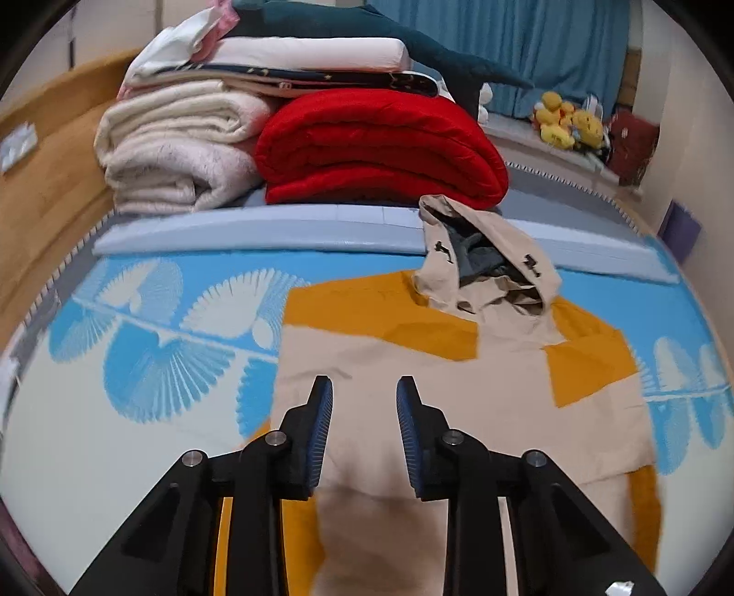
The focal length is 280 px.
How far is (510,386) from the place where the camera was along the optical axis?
12.20 inches

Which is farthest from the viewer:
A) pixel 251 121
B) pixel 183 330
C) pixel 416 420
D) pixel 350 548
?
pixel 251 121

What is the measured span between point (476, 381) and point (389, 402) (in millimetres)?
112

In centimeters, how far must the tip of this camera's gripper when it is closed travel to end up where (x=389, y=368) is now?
19.0

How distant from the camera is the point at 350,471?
0.785 feet

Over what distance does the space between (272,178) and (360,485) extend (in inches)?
23.45

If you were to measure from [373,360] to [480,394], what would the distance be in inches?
5.30

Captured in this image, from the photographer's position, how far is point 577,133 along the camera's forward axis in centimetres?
76.3

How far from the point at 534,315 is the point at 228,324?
45.7 centimetres

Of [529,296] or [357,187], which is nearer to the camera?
[529,296]

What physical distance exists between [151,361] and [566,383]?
0.595 metres

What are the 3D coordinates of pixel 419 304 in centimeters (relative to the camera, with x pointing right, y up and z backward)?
(7.5, 0.8, -39.0)

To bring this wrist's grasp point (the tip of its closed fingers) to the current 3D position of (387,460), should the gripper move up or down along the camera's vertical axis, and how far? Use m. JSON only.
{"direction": "down", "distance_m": 0.116}

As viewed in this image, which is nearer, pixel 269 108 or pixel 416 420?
pixel 416 420

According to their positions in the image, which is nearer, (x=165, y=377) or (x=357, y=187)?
(x=165, y=377)

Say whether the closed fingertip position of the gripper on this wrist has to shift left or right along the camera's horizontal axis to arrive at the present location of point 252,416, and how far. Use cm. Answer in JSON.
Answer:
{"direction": "left", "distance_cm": 13.1}

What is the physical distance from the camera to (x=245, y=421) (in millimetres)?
287

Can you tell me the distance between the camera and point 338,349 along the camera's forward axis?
32.7cm

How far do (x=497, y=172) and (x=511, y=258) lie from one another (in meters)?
0.238

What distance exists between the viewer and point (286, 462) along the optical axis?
0.066 m

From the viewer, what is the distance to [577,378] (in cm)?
30.5

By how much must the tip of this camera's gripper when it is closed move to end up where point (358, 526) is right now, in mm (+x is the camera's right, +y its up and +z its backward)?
(-7, -166, -75)

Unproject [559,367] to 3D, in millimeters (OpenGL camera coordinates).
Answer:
(269, -81, -318)

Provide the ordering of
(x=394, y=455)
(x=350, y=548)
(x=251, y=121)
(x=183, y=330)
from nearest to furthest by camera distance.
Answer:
(x=350, y=548)
(x=394, y=455)
(x=183, y=330)
(x=251, y=121)

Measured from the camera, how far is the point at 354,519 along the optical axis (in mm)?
210

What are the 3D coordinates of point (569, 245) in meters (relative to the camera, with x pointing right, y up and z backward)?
(0.488, 0.153, -0.534)

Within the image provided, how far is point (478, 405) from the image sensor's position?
0.968 ft
